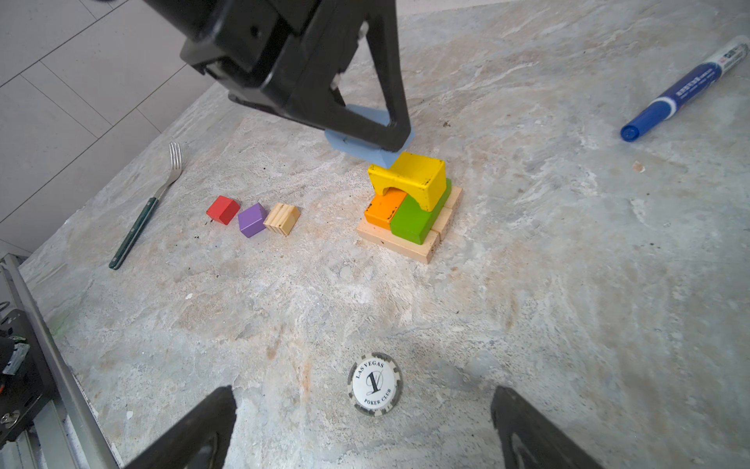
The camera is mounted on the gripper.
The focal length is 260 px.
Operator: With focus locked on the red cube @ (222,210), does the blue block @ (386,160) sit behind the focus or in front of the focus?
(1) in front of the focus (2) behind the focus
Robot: 1
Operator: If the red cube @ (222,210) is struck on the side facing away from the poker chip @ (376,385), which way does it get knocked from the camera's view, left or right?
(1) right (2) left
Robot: 1
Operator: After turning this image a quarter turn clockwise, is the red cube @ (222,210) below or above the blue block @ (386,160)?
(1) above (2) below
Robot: 1
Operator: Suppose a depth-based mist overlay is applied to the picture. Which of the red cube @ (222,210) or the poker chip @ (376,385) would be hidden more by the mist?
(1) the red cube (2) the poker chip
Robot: 1
